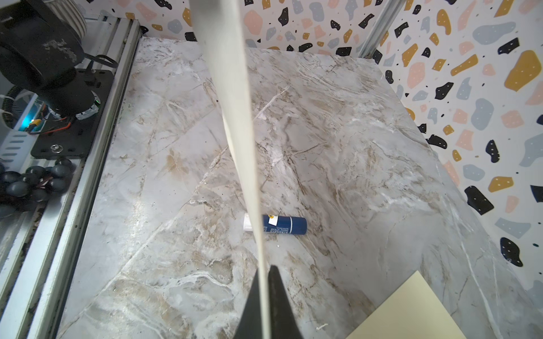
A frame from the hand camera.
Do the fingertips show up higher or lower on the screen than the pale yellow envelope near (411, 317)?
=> Higher
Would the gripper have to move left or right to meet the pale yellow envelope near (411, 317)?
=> Right
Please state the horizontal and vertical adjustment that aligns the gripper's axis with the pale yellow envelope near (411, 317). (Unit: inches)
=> Right by 8.6 in, down by 8.9 in
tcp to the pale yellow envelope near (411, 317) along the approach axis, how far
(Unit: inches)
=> 3.8 in
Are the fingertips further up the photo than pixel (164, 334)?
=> Yes
